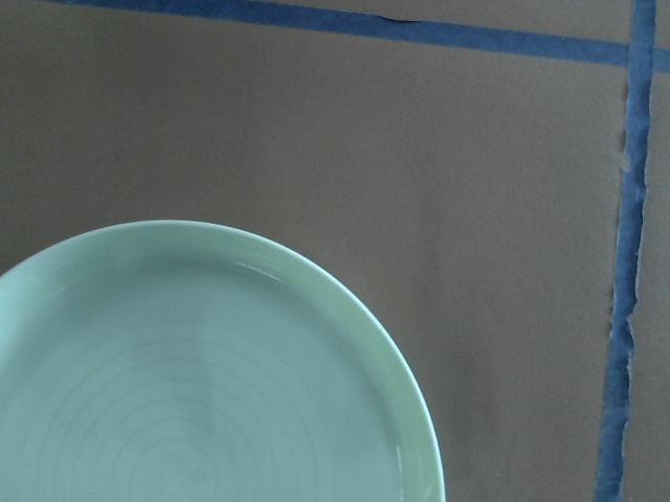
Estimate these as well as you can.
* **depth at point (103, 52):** 19.5 centimeters
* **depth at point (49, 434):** 17.4 centimeters
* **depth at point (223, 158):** 18.9 centimeters
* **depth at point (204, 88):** 19.3 centimeters
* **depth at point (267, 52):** 19.4 centimeters
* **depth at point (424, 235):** 18.5 centimeters
